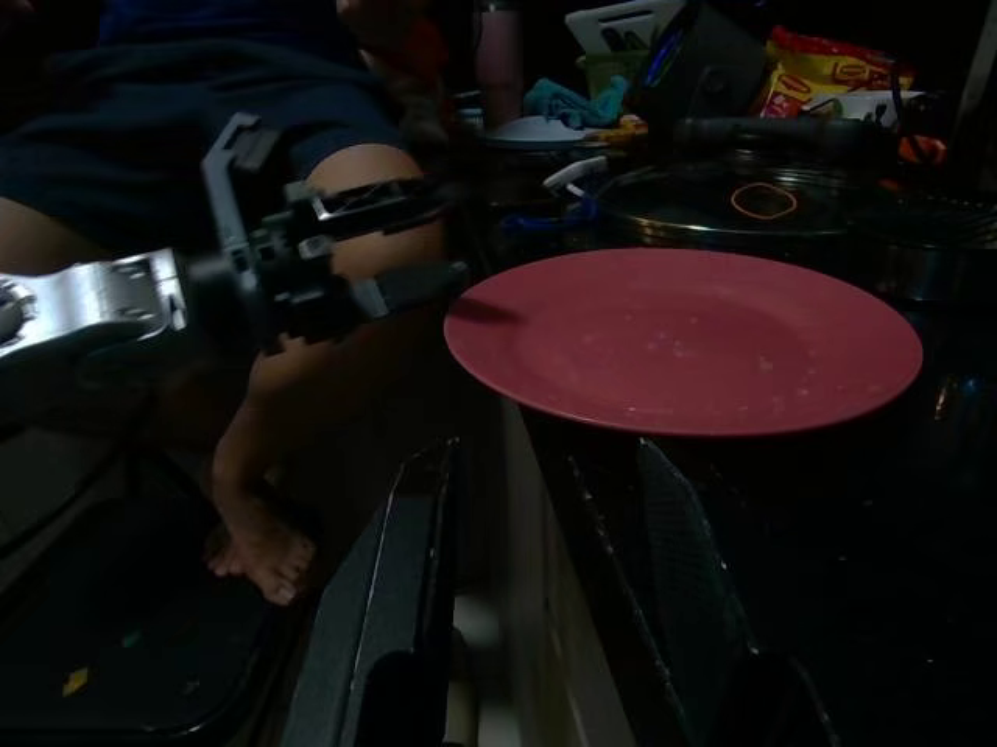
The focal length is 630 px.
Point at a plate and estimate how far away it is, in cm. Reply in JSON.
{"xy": [642, 341], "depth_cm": 31.3}
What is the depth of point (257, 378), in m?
0.650
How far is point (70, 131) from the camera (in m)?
0.633
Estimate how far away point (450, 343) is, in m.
0.278
